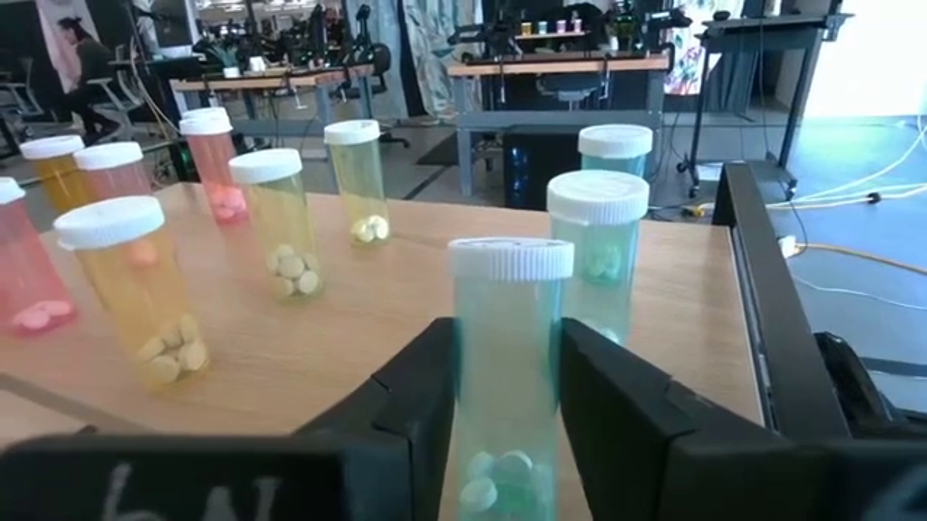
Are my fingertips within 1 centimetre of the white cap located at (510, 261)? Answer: no
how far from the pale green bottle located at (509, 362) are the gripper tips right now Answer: roughly 1.2 centimetres
